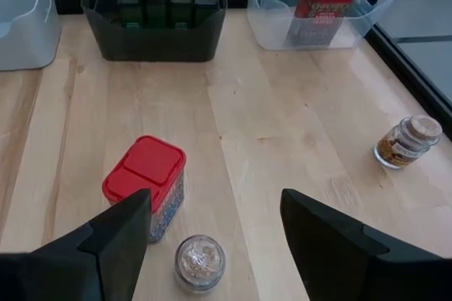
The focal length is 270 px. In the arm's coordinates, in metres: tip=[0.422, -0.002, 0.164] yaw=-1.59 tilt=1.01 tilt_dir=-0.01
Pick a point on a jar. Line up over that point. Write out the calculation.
Jar: at (413, 136)
Where the gripper would land: (206, 267)
Error right in the picture ≈ 0.223 m
Error up in the picture ≈ 0.133 m
Picture right, in the arm's axes = (cos(yaw), sin(yaw)) = (cos(-1.59), sin(-1.59)) = (-0.019, -1.000)
Picture up, in the arm's axes = (-sin(yaw), cos(yaw)) = (1.000, -0.019)
Move = error right · picture right + error up · picture up = 0.223 · (-0.019, -1.000) + 0.133 · (1.000, -0.019) = (0.129, -0.226) m
Target = tip + move = (0.422, -0.002) + (0.129, -0.226) = (0.551, -0.228) m
Length of the move = √(0.129² + (-0.226)²) = 0.260 m
Lined up to begin with (within 0.02 m)? 0.260 ≥ 0.02, so no
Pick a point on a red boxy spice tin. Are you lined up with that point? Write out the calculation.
Red boxy spice tin: at (149, 168)
Where the gripper would land: (206, 267)
Error right in the picture ≈ -0.044 m
Error up in the picture ≈ 0.068 m
Picture right, in the arm's axes = (cos(yaw), sin(yaw)) = (cos(-1.59), sin(-1.59)) = (-0.019, -1.000)
Picture up, in the arm's axes = (-sin(yaw), cos(yaw)) = (1.000, -0.019)
Move = error right · picture right + error up · picture up = -0.044 · (-0.019, -1.000) + 0.068 · (1.000, -0.019) = (0.069, 0.043) m
Target = tip + move = (0.422, -0.002) + (0.069, 0.043) = (0.491, 0.041) m
Length of the move = √(0.069² + 0.043²) = 0.081 m
Lined up (within 0.02 m)? 0.081 ≥ 0.02, so no
